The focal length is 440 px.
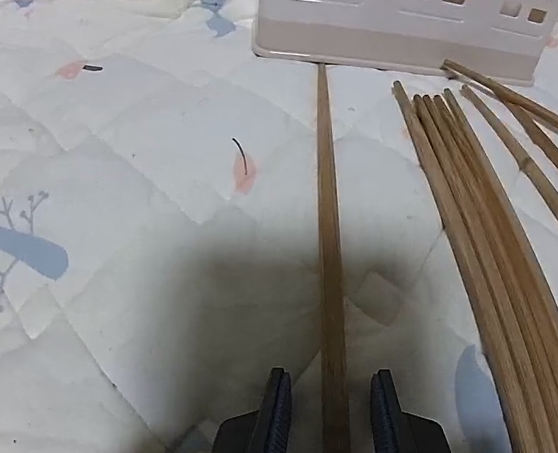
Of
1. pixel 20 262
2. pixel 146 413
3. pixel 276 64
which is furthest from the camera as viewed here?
pixel 276 64

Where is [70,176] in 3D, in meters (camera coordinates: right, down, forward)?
(-0.092, -0.024, 0.177)

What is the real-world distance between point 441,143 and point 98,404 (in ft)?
0.58

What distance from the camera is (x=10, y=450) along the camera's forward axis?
0.10m

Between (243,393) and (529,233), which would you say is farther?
(529,233)

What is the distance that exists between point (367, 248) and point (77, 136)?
146 millimetres

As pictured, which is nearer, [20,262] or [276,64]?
[20,262]

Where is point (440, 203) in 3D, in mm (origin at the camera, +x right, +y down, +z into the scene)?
(66, -10, 170)

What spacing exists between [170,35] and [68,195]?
0.15 metres

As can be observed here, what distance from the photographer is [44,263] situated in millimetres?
148

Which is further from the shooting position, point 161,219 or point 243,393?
point 161,219

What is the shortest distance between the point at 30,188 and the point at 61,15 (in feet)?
0.55

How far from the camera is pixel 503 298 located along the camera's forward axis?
0.456 ft

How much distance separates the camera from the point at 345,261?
0.15 metres

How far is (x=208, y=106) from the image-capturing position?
21.2 centimetres

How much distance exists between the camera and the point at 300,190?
6.93 inches

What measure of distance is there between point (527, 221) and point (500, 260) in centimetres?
3.7

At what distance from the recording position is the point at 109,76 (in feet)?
0.76

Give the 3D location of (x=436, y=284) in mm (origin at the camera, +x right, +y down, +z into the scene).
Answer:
(56, 20, 149)

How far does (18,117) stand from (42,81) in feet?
0.12

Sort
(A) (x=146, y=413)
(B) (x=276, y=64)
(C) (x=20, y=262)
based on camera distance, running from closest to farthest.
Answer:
(A) (x=146, y=413) → (C) (x=20, y=262) → (B) (x=276, y=64)

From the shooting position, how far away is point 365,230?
0.16 metres

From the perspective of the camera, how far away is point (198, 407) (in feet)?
0.39
